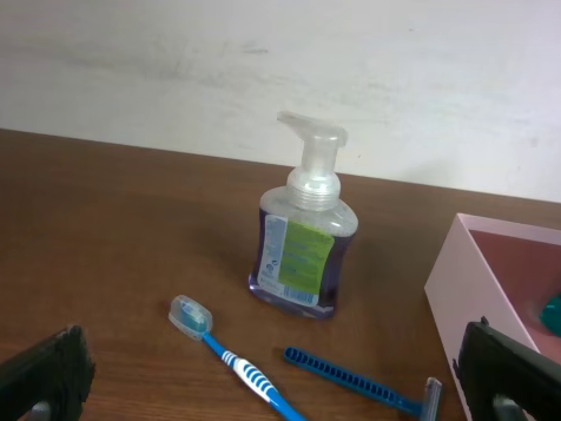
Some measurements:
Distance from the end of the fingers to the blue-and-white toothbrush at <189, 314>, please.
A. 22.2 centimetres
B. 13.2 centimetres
A.
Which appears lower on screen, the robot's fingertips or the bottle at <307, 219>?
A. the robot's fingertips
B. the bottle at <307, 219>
A.
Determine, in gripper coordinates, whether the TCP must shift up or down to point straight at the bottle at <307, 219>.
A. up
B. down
B.
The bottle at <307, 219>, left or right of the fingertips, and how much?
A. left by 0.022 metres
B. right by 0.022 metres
B.
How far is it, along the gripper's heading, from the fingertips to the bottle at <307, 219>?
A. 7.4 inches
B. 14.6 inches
A.
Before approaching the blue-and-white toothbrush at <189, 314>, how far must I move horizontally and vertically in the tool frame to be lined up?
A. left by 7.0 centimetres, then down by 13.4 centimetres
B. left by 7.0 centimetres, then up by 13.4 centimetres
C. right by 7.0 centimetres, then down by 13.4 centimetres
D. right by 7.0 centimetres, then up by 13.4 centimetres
A.
